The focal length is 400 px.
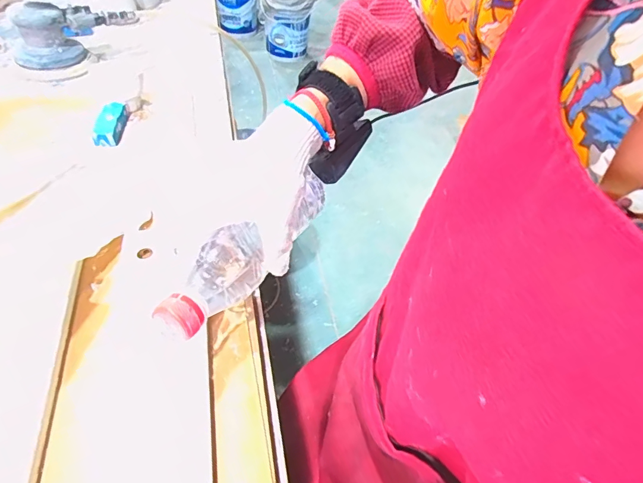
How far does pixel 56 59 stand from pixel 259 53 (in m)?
2.15

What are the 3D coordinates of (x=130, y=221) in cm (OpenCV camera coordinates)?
(-18.8, -2.0, 39.7)

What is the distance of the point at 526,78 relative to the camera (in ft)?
0.49

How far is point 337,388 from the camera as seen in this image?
40.2 cm

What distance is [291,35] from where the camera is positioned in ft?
8.01

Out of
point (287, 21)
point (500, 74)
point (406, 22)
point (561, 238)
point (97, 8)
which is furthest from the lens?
point (287, 21)

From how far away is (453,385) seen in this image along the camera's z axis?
17.9 cm

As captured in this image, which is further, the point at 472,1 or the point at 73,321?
the point at 73,321

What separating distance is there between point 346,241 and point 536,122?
52.15 inches

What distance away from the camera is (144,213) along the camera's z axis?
41.6 cm

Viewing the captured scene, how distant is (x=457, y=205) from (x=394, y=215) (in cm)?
141.6

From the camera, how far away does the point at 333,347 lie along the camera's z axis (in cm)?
48.8

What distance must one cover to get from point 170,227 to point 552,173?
1.195 ft

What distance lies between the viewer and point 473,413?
0.17 metres

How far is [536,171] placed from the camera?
0.14 m

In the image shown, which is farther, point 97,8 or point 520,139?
point 97,8

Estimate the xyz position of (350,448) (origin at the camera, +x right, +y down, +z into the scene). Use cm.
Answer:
(2.6, 18.5, 36.2)

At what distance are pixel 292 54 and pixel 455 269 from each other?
2712mm

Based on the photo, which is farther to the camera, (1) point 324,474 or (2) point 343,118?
(1) point 324,474

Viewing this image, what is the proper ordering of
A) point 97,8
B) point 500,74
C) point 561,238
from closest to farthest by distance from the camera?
point 561,238 → point 500,74 → point 97,8

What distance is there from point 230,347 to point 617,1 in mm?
305

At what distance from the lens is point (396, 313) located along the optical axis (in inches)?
10.66

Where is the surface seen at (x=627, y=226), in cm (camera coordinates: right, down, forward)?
(8.3, -0.4, 11.0)
